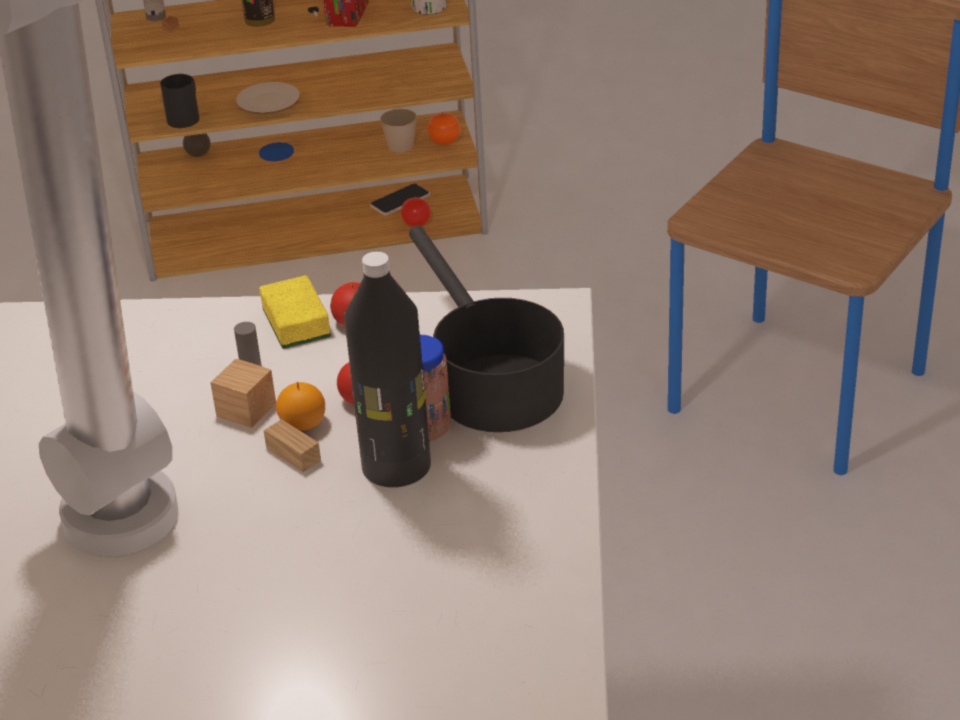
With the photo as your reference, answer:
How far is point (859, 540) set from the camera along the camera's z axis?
3373 millimetres

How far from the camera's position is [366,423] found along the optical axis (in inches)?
84.62

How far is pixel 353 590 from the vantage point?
6.742 ft

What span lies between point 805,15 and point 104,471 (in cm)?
196.1

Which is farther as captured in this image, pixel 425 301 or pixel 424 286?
pixel 424 286

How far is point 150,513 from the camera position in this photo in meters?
2.128

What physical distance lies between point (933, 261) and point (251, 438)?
71.25 inches

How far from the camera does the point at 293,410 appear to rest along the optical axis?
88.97 inches

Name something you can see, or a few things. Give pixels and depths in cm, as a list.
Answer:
- block (292, 445): 222.7 cm
- sponge (295, 312): 244.6 cm

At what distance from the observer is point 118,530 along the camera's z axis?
2.107 m

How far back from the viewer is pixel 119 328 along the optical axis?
6.470ft

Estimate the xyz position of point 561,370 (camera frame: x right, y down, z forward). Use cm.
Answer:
(10.5, 1.4, 228.5)

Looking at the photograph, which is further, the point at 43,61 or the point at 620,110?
the point at 620,110

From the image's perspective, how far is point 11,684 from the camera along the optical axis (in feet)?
6.438

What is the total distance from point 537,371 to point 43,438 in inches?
24.00

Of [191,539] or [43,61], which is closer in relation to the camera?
[43,61]

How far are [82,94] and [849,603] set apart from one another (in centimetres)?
195.6

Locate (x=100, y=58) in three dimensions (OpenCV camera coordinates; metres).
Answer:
(-1.107, -0.879, 5.164)
